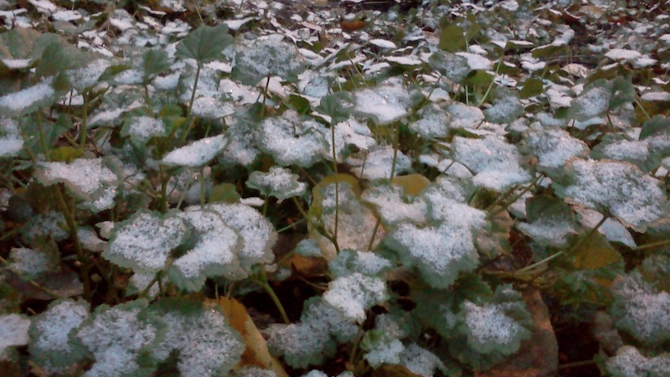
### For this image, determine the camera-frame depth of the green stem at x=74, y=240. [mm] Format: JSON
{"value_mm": 387}

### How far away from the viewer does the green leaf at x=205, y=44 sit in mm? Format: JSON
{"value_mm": 440}

